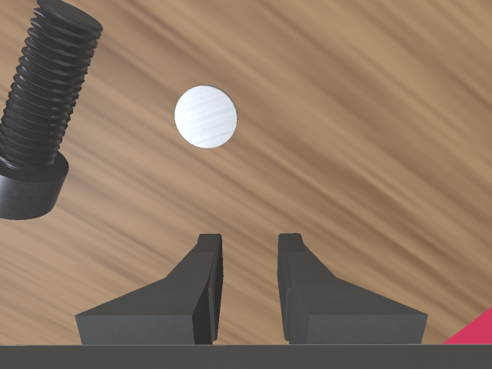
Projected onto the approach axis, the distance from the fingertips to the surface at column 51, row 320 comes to 6 millimeters.
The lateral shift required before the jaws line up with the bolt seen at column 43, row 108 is 54 millimeters left.
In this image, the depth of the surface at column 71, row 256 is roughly 135 millimeters.
